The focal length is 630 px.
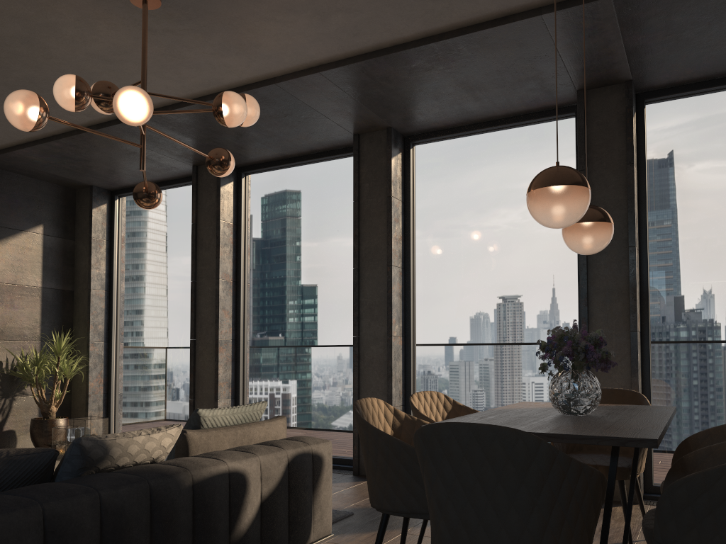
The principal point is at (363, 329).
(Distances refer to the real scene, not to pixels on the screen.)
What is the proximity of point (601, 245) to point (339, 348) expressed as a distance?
3.28 meters

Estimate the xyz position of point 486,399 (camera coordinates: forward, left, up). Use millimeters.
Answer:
(5200, -1022, -586)

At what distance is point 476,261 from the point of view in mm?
5289

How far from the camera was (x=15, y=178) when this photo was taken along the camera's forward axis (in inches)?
266

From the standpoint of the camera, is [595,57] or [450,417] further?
[595,57]

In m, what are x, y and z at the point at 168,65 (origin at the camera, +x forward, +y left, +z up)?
(4.37, 1.36, 1.84)

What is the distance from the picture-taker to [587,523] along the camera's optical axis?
5.79 ft

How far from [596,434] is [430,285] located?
11.7 feet

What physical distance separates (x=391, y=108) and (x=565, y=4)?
1.71 metres

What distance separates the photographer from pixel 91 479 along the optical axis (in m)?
2.15

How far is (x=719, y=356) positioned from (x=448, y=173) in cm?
257

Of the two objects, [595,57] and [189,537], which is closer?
[189,537]

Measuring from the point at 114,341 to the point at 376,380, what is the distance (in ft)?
11.9

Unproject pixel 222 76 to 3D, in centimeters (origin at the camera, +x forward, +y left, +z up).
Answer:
(453, 102, 184)

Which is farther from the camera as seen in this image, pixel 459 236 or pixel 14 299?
pixel 14 299

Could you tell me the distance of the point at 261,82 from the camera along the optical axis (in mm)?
4610

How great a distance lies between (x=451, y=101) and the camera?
4865 mm

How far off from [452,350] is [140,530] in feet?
11.7

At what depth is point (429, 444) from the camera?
1.78 meters

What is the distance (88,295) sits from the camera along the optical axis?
716 centimetres

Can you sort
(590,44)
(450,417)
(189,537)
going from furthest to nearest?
(590,44) > (450,417) > (189,537)

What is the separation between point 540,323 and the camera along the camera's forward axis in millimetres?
5013

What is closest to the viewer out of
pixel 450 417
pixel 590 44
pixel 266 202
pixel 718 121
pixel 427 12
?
pixel 450 417
